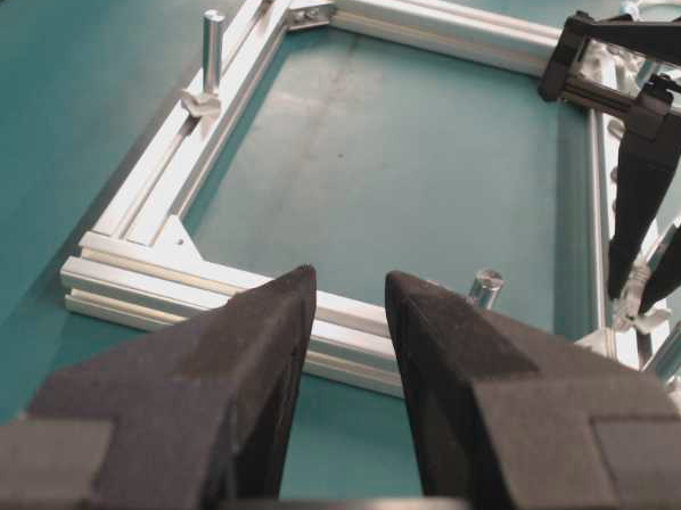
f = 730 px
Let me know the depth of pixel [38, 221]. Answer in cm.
40.1 centimetres
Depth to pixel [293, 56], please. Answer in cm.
55.4 centimetres
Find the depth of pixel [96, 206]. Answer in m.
0.415 metres
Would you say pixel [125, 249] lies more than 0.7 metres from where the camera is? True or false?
false
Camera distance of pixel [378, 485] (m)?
0.323 metres
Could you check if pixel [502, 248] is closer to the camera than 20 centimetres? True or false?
false
